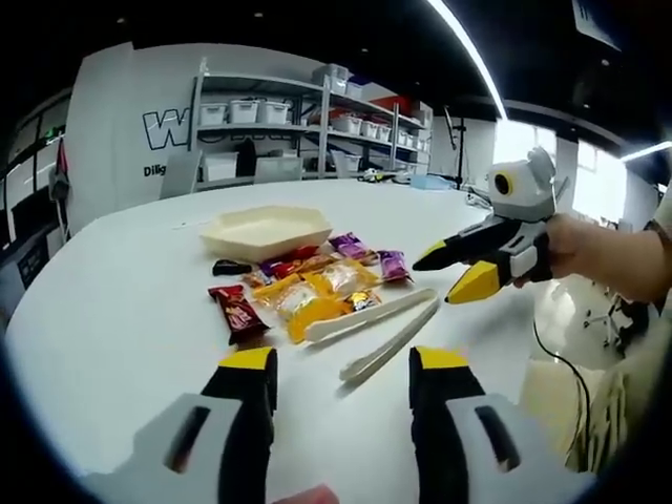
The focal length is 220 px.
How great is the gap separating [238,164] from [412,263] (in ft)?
8.07

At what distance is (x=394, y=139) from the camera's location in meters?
3.28

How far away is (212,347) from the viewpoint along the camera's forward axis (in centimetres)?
14.1

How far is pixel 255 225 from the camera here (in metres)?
0.40

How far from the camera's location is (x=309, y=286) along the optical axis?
0.20 metres

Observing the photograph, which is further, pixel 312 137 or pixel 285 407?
pixel 312 137

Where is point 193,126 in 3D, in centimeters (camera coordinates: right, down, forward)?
(-131.9, -112.8, 142.7)

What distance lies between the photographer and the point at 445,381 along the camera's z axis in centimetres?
7.0

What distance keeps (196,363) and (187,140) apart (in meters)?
2.75

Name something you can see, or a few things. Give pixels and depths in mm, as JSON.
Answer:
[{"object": "red bar", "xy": [235, 311], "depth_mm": 164}, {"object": "shallow cream hexagonal tray", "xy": [264, 229], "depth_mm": 384}]

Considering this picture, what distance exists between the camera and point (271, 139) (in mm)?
2565

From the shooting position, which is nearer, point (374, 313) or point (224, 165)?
point (374, 313)

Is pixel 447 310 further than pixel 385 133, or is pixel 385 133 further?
pixel 385 133

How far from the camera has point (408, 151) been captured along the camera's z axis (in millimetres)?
4028

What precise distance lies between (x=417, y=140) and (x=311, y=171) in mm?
2565

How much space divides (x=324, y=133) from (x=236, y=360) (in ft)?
8.80

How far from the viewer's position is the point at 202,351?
13.4 centimetres

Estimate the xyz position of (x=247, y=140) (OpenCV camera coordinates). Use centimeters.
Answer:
(-112.7, -135.2, 226.5)
